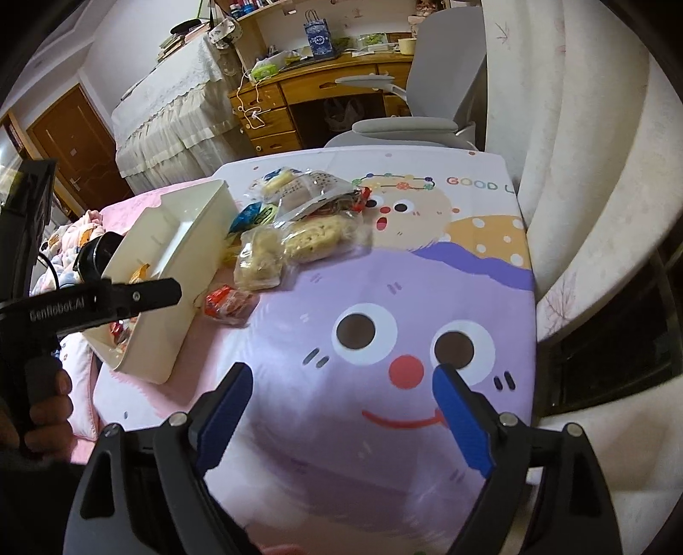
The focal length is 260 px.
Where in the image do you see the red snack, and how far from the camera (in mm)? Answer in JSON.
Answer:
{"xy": [226, 305], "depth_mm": 289}

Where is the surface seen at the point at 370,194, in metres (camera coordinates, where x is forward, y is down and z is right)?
(0.370, -0.149, 0.042)

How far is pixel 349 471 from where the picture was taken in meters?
0.20

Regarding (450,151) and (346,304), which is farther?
(450,151)

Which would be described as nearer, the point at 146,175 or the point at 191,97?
the point at 191,97

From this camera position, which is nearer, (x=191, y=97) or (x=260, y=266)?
(x=260, y=266)

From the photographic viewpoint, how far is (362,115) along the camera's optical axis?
4.385 ft

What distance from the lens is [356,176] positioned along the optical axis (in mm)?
403

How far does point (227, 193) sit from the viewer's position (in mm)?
344

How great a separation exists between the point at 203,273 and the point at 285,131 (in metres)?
1.24

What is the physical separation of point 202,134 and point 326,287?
153.4 centimetres

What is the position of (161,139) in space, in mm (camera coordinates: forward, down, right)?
(1248, -1073, -1257)

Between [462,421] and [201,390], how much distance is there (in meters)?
0.30

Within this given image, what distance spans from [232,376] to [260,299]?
0.750 feet

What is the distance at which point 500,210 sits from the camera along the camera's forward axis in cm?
30.2

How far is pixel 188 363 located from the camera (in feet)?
0.96

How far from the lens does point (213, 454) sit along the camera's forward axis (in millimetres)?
67

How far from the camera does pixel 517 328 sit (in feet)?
0.73

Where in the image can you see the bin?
(170,312)
